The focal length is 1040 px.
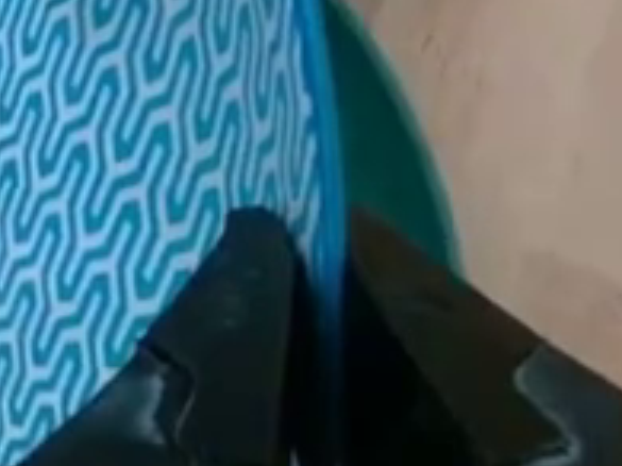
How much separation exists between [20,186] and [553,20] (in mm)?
147

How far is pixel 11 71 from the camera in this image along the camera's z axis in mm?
143

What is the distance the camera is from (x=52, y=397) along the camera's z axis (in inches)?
5.52

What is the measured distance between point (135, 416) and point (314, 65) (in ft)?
0.15

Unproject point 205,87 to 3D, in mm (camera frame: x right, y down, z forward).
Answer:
(-12, -17, 116)

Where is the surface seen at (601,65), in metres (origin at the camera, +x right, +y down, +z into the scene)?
(0.067, -0.040, 0.245)

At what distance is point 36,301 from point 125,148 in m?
0.03

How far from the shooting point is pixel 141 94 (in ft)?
0.41

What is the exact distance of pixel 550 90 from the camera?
0.24 meters

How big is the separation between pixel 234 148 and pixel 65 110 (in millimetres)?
35

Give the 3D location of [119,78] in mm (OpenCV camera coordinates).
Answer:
(-25, -20, 128)

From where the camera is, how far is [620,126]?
246mm

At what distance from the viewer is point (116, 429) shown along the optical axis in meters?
0.06

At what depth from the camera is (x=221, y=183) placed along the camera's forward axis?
0.378ft

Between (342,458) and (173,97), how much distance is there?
47 millimetres

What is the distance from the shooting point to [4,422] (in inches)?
5.81

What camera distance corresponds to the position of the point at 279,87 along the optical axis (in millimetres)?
106
